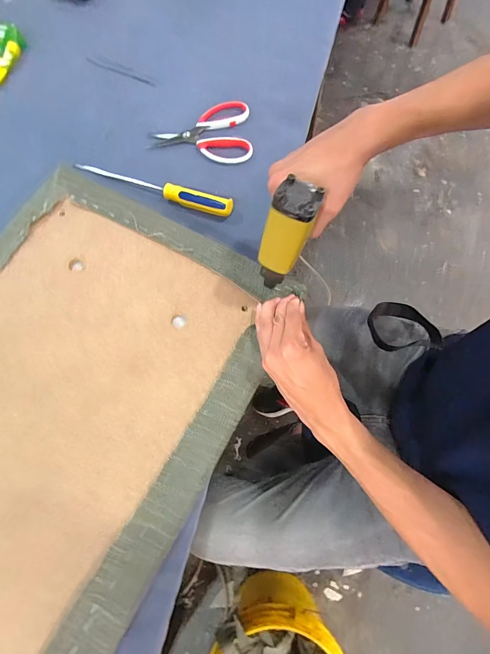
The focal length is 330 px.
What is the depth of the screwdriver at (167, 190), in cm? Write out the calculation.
Edge pixels: (74, 167), (233, 206)
Actual size across the line of sight ~ 26.4 cm
Apparent size = sqrt((233 - 74)**2 + (206 - 167)**2) = 164 px
Distance from the camera = focal length * actual size / apparent size = 330 * 26.4 / 164 = 53.1 cm
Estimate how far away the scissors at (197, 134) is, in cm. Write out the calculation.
Edge pixels: (152, 147), (246, 139)
Actual size across the line of sight ~ 16.5 cm
Apparent size = sqrt((246 - 152)**2 + (147 - 139)**2) = 94 px
Distance from the camera = focal length * actual size / apparent size = 330 * 16.5 / 94 = 57.9 cm
